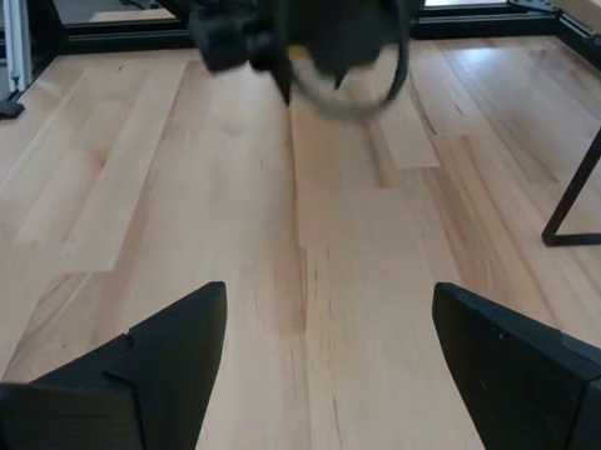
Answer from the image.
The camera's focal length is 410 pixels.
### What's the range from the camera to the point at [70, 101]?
0.482 m

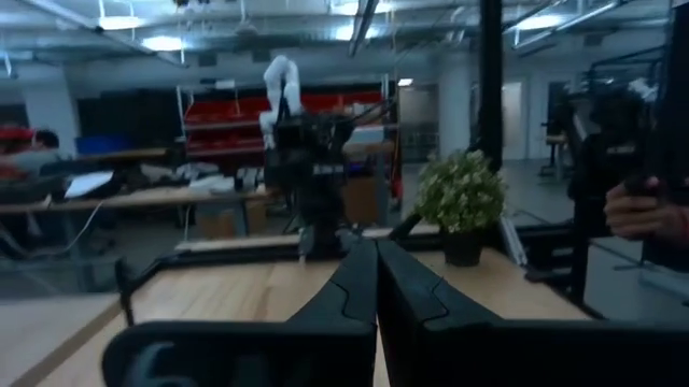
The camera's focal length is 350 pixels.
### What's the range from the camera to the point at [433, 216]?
0.628 m

